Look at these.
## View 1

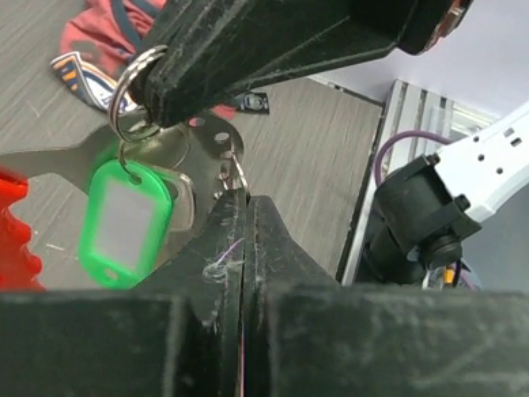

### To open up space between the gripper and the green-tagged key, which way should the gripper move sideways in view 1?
Right

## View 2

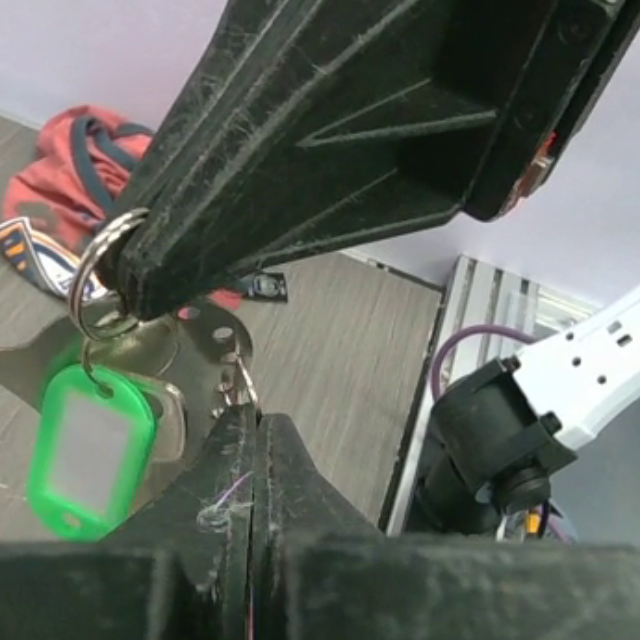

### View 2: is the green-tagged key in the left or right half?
Left

